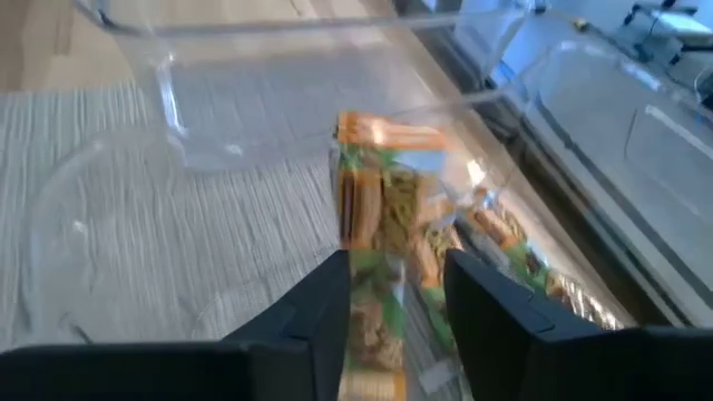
(1) The tan-green bar located at (386, 212) is the target. How far do I shift sideways and vertically to align? Use a full sentence.
Solution: The lateral and vertical move bringing the gripper in line with the tan-green bar located at (386, 212) is 4mm left and 17mm up.
